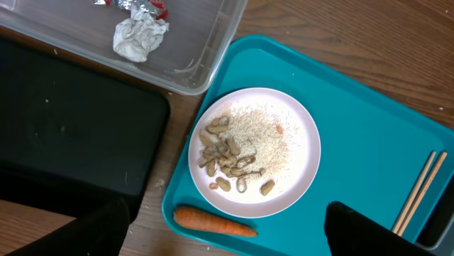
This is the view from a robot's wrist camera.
Is 35 cm more than the distance from the fingertips to the chopstick seen at (x=442, y=156)?
No.
